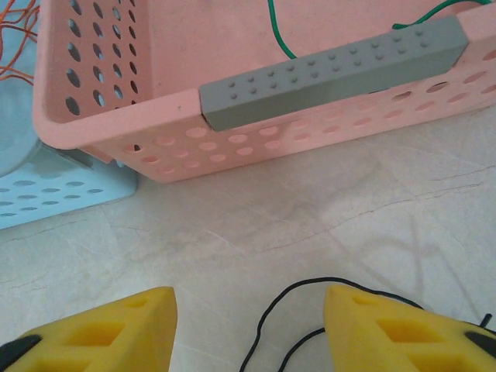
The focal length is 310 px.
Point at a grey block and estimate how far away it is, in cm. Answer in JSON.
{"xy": [333, 74], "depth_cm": 9.1}
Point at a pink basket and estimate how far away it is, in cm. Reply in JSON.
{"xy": [115, 132], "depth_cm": 10.2}
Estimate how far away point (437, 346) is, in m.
0.059
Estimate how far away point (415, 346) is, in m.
0.059
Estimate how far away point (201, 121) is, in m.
0.102
